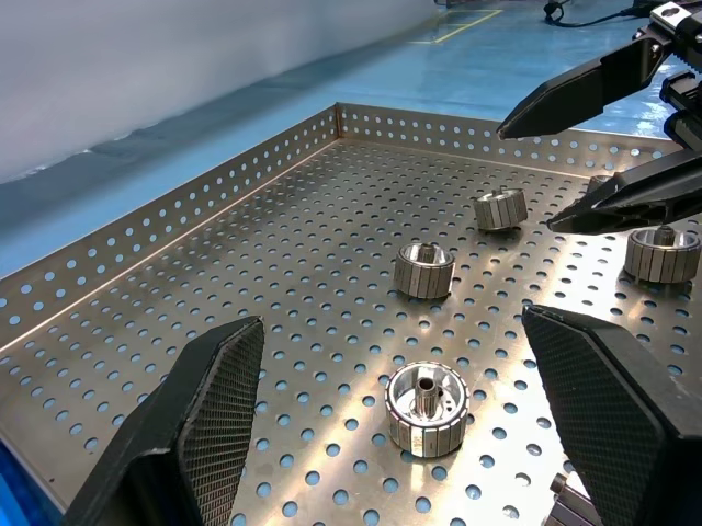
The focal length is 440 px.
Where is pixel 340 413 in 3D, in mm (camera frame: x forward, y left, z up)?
(208, 6, -71)

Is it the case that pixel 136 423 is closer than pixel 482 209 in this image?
Yes

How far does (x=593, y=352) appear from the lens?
0.075 m

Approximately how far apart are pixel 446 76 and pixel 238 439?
2.200 ft

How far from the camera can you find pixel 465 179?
0.382 metres

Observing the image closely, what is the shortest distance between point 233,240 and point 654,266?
28.4cm

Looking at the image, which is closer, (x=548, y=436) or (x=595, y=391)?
(x=595, y=391)

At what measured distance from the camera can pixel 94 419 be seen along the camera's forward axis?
21.6 cm

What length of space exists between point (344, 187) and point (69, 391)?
0.257m

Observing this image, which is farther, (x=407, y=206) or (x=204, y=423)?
(x=407, y=206)

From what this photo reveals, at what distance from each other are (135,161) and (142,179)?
0.177 ft

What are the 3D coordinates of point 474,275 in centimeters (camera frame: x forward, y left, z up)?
(28.1, -7.9, -0.5)

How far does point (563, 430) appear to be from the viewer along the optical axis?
88 mm

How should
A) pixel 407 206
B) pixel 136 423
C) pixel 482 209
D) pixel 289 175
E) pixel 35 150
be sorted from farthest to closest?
pixel 35 150
pixel 289 175
pixel 407 206
pixel 482 209
pixel 136 423

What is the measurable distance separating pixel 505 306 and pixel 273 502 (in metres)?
0.163

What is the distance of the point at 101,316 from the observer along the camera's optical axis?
27.9cm

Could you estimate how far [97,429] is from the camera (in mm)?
211

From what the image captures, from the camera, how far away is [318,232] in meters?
0.336

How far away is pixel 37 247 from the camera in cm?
36.9

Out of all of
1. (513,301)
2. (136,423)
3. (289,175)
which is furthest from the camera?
(289,175)

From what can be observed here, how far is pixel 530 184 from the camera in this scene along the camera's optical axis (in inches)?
14.36

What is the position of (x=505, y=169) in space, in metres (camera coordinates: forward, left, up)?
(0.390, -0.137, 0.089)

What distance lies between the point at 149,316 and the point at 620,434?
0.885ft
